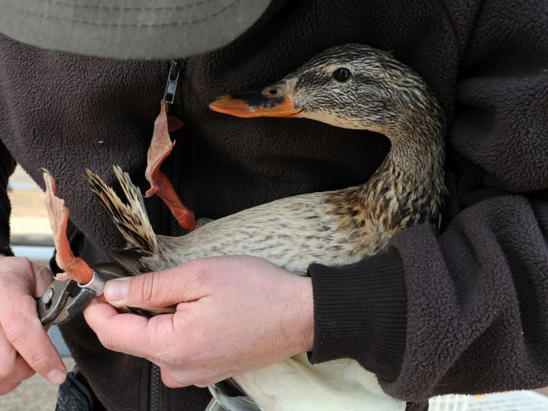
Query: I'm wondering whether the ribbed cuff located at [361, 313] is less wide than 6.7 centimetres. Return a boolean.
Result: false
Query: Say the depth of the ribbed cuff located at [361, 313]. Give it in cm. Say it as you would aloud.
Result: eighty centimetres
